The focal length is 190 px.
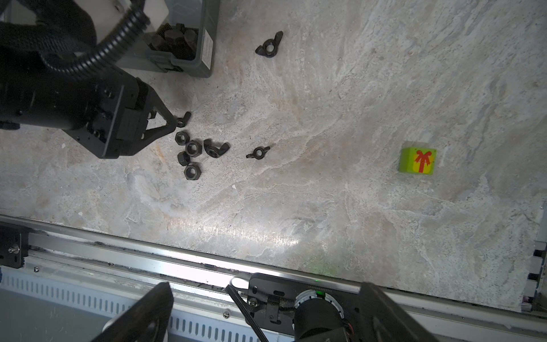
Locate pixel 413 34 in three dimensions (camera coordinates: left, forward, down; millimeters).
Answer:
(-185, 239, -170)

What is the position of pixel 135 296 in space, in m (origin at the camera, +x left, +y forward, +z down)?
(0.215, 0.314, 0.179)

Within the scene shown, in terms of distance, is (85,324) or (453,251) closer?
(453,251)

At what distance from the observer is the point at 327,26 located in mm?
253

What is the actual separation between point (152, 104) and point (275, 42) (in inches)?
6.90

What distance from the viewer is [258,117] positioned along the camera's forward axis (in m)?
0.27

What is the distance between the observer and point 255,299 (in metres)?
0.28

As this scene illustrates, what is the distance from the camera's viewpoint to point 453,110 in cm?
23.9

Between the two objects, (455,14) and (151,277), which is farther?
(151,277)

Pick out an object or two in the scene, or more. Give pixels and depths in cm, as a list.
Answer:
- case (206,53): 25.3 cm

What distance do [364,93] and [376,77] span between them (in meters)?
0.02

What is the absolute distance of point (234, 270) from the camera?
0.980ft

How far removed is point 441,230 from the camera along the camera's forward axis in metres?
0.25

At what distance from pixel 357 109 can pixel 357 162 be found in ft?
0.21

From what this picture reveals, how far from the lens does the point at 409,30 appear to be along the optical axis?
0.786 ft

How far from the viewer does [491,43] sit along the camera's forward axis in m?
0.23

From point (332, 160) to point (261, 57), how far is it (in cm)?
16.7

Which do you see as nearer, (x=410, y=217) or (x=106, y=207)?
(x=410, y=217)
